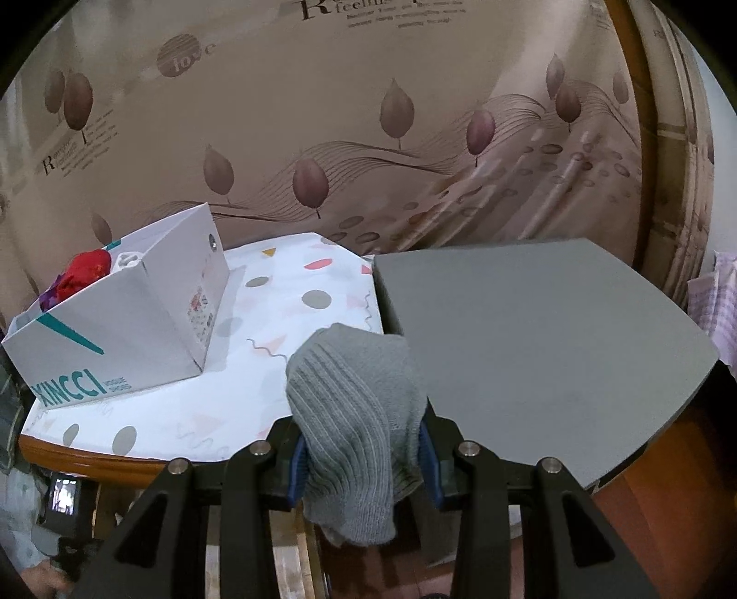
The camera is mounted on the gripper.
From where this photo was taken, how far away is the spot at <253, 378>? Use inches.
The depth is 8 inches.
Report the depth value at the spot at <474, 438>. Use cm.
Estimated at 18 centimeters.
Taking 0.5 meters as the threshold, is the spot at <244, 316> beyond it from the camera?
no
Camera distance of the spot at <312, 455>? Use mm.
Maybe 87 millimeters.
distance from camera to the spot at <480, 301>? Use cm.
Maybe 31 centimeters.
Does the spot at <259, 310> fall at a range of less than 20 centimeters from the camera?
no
